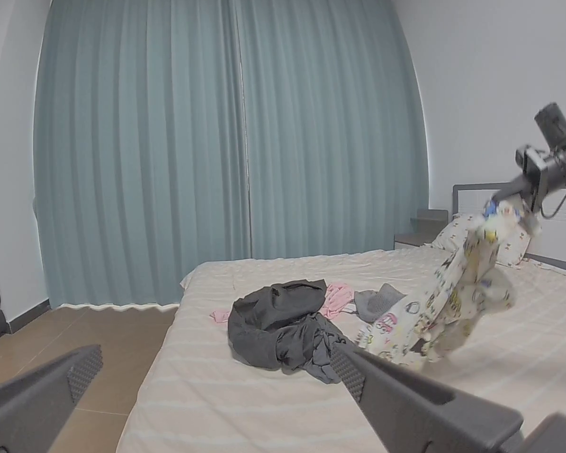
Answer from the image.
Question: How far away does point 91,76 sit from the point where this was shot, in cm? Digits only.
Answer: 128.8

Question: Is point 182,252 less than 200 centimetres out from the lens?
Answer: yes

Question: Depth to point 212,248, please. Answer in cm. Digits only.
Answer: 168.6

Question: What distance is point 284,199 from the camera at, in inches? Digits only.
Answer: 71.4

